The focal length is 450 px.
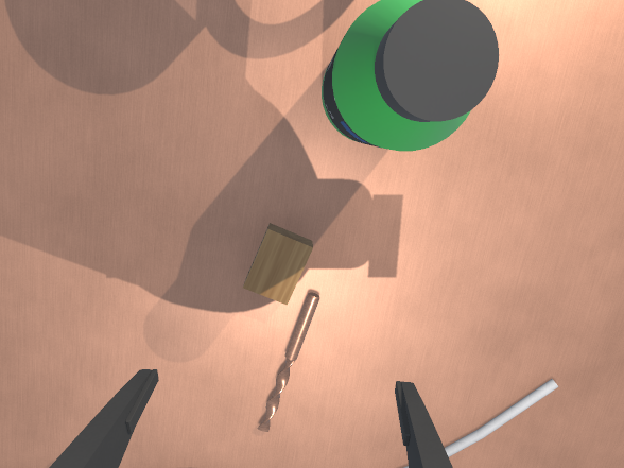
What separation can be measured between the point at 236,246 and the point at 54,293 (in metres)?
0.099

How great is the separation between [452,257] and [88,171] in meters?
0.193

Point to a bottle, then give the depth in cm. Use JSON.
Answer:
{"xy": [410, 71], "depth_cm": 11.4}

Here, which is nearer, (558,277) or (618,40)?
(618,40)

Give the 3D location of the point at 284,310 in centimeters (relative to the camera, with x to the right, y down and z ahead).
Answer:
(-1.5, 4.2, 24.4)

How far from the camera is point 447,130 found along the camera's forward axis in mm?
144

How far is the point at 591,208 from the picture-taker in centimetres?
23.8

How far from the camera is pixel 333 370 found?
254mm

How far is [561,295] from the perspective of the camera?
0.816 feet

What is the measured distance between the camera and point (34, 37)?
20.9 centimetres

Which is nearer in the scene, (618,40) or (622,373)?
(618,40)

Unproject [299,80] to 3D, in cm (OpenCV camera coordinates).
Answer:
(-0.6, -7.4, 21.7)

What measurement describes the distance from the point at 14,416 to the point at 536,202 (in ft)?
1.023

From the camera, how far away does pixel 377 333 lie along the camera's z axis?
25.0cm

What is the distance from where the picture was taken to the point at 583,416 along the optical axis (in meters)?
0.268

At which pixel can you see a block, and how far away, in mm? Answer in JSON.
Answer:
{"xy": [278, 264], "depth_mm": 223}

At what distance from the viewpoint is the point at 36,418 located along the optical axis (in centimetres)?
25.4

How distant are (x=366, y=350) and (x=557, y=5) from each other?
20.0 cm
